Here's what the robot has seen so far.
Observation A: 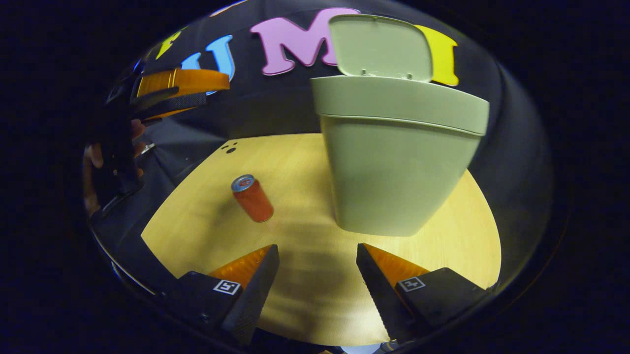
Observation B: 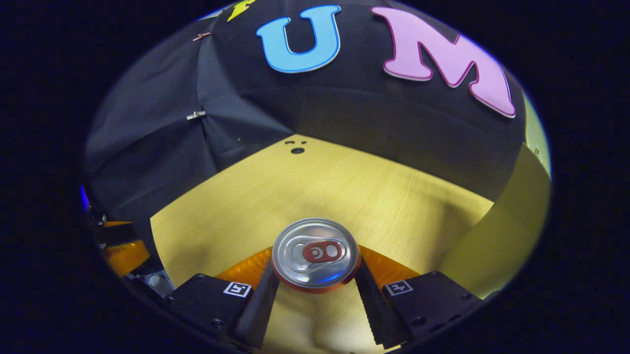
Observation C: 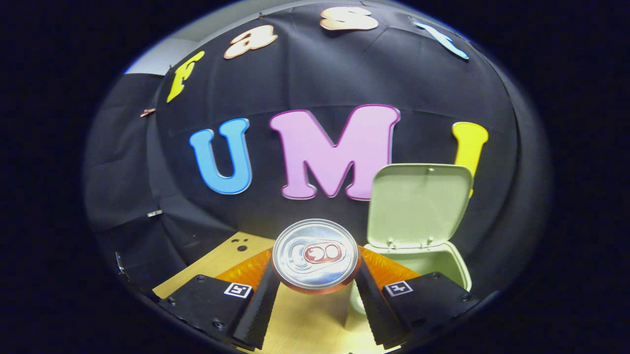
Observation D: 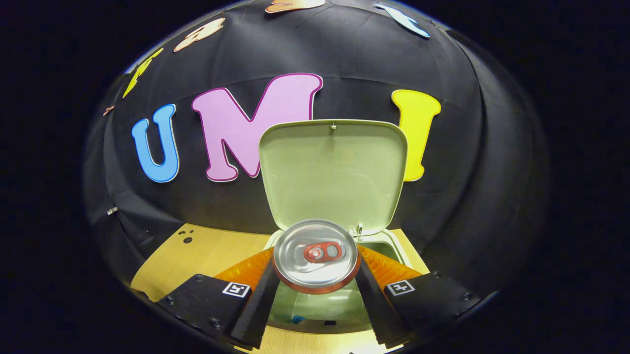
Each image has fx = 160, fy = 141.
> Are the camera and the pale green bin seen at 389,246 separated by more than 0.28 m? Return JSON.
{"answer": false}
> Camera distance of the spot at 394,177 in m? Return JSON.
{"answer_m": 0.194}
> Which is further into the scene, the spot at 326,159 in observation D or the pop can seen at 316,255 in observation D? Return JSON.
{"answer": "spot at 326,159 in observation D"}
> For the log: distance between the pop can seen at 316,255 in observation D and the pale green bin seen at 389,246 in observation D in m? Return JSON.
{"answer_m": 0.170}
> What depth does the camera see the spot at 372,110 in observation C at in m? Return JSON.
{"answer_m": 0.345}
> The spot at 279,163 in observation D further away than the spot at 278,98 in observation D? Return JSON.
{"answer": false}
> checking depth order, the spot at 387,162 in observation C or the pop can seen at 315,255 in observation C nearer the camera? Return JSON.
{"answer": "pop can seen at 315,255 in observation C"}
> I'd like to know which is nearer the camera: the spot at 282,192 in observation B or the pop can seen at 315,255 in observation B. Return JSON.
{"answer": "pop can seen at 315,255 in observation B"}
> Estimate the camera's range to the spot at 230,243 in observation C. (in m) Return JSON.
{"answer_m": 0.696}
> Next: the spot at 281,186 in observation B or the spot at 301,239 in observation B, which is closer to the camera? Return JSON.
{"answer": "spot at 301,239 in observation B"}
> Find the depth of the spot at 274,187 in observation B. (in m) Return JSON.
{"answer_m": 0.428}
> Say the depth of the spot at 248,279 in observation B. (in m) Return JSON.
{"answer_m": 0.074}
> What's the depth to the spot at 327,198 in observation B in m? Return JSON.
{"answer_m": 0.386}
